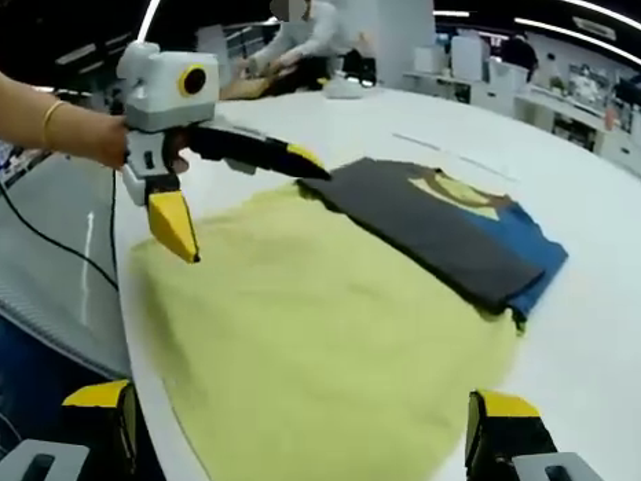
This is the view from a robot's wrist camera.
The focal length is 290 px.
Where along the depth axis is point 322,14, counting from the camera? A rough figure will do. 47 in
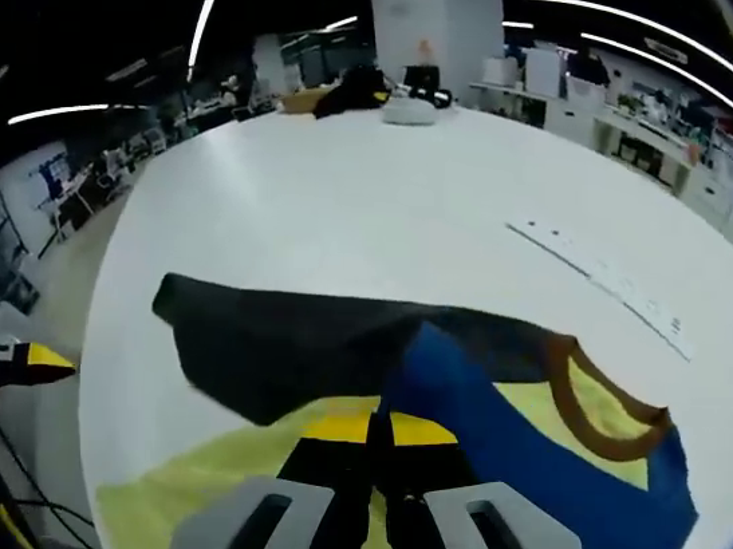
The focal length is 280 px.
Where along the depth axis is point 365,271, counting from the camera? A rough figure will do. 11 in
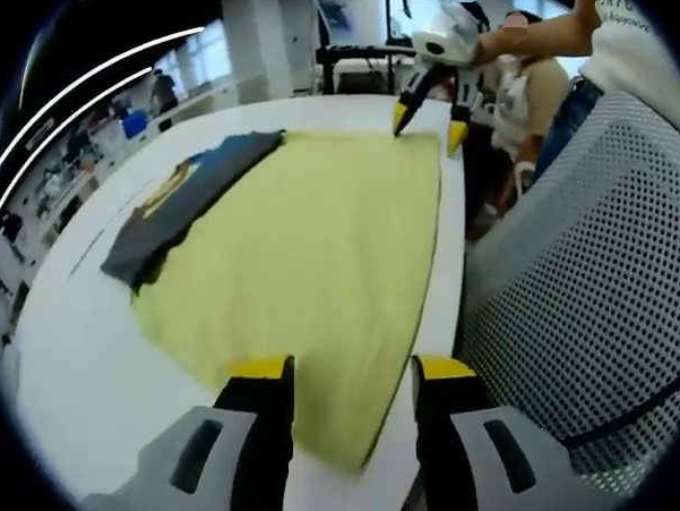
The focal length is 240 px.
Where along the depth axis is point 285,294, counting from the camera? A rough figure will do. 6 in
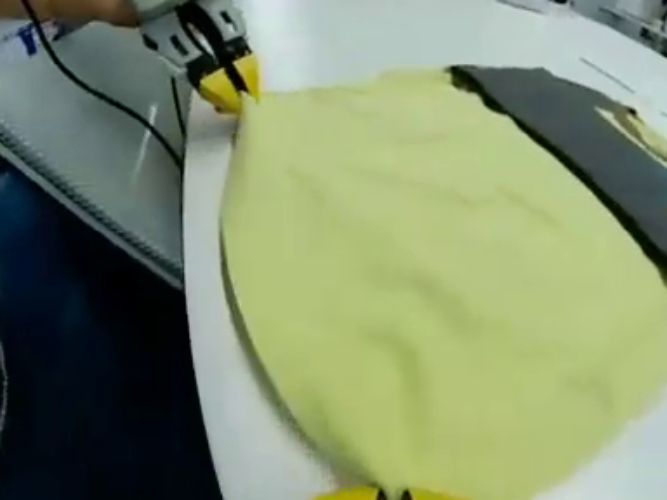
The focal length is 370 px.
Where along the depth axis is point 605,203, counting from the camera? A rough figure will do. 8 in
